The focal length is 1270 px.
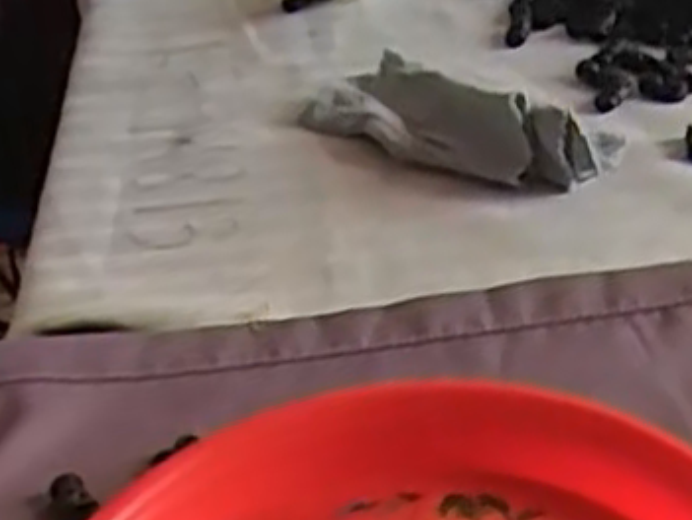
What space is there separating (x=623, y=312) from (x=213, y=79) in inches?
13.76

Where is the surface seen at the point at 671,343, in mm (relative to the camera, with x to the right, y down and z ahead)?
(139, 36, 533)

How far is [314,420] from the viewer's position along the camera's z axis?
1.578 ft

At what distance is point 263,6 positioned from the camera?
886 mm

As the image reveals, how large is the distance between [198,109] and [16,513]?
0.33 meters

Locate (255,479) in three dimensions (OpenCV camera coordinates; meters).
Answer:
(-0.034, 0.082, 0.473)

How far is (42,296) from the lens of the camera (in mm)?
606

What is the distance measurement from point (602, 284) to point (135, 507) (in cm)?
22.8

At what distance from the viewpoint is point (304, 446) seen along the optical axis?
47.7 centimetres

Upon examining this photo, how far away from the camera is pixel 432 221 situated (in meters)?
0.64

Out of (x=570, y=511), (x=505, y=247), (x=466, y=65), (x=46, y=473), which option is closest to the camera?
(x=570, y=511)

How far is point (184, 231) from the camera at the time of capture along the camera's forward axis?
65.8 centimetres

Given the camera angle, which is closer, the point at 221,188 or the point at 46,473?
the point at 46,473

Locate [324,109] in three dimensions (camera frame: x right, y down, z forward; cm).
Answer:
(-1.2, -8.6, 72.6)

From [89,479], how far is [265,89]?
12.99 inches

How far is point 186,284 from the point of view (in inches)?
24.09

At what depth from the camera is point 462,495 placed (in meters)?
0.47

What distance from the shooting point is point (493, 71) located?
30.25 inches

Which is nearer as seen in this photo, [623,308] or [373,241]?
[623,308]

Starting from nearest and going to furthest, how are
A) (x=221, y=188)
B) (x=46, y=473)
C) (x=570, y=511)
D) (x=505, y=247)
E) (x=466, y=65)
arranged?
(x=570, y=511)
(x=46, y=473)
(x=505, y=247)
(x=221, y=188)
(x=466, y=65)

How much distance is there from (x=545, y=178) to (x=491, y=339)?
128 mm

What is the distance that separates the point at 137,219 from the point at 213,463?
0.740ft

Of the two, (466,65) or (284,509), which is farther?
(466,65)
